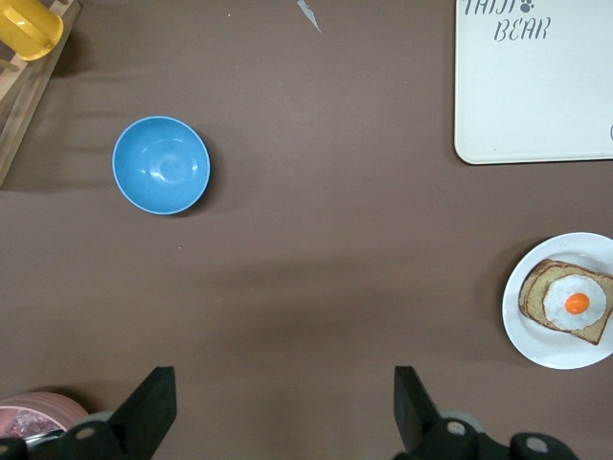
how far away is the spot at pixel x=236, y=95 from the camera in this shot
Estimated at 0.550 m.
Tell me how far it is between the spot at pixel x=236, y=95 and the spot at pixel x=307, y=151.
Roughly 0.135 m in a straight line.
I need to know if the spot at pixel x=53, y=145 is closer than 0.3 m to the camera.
no
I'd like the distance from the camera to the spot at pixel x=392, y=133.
I'd estimate 0.562 m.
